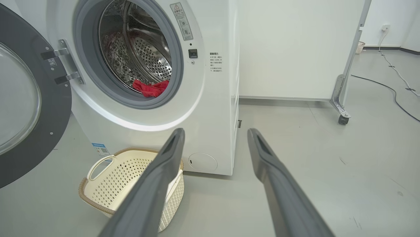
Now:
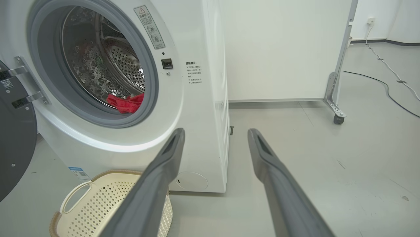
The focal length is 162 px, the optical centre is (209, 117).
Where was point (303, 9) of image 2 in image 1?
[316, 12]
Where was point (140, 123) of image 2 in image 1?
[162, 106]
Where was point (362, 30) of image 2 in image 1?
[376, 36]
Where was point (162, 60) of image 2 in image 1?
[189, 50]
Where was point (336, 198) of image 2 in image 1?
[334, 189]
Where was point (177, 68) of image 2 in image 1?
[201, 58]
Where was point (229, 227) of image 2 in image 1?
[234, 205]
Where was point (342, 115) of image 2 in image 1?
[346, 115]
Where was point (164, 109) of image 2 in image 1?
[185, 94]
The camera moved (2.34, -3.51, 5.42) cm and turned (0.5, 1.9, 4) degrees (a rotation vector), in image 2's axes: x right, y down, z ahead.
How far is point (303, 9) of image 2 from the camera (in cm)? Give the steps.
In image 1: (316, 12)
Lens distortion: small
Without the rotation = (316, 12) rotated by (-0.5, -1.9, -4) degrees = (301, 9)
Parallax in x = 301 − 303 = -2 px, too small to triangulate
Estimated depth ≈ 68.1 cm
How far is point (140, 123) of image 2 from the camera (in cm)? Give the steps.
In image 1: (162, 106)
Lens distortion: small
Without the rotation = (162, 106) rotated by (-0.5, -1.9, -4) degrees = (156, 111)
Parallax in x = 156 − 140 = 16 px
Pixels from centre = 156 − 209 = -53 px
Depth = (focal length × move right − pixels from centre × move ahead) / parallax = (162 × 2.34 − (-53) × 5.42) / 16 = (379.08 − (-287.26)) / 16 = 666.34 / 16 = 41.6 cm
